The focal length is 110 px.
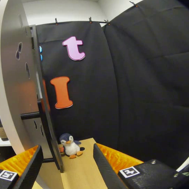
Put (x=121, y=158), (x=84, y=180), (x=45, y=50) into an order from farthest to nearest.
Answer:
(x=45, y=50) > (x=84, y=180) > (x=121, y=158)

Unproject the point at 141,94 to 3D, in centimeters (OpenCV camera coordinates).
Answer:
(40.2, -0.9, 90.7)

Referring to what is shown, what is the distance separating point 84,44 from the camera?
0.916 meters

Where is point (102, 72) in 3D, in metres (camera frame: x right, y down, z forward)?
(0.075, -0.210, 0.956)

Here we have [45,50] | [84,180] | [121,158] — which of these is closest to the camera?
[121,158]

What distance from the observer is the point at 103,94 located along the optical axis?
3.176 ft

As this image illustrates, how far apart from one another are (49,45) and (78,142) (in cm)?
97.8

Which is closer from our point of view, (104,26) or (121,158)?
(121,158)

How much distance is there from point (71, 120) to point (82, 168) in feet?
1.540

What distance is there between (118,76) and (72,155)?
84.5 cm

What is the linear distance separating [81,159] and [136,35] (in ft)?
3.925

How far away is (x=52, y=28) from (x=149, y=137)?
1416mm

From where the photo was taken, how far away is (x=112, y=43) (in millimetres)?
991

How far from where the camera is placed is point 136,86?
0.928m

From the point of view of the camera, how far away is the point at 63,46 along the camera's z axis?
2.848ft

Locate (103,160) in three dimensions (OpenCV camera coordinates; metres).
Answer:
(0.015, 0.080, 0.104)

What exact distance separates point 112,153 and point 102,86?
86.0 centimetres

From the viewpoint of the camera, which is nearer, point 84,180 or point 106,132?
point 84,180

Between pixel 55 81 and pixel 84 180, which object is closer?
pixel 84 180

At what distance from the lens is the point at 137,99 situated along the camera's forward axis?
0.939 metres

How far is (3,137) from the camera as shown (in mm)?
390

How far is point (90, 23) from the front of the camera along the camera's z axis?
919 millimetres

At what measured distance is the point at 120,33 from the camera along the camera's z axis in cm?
92.3
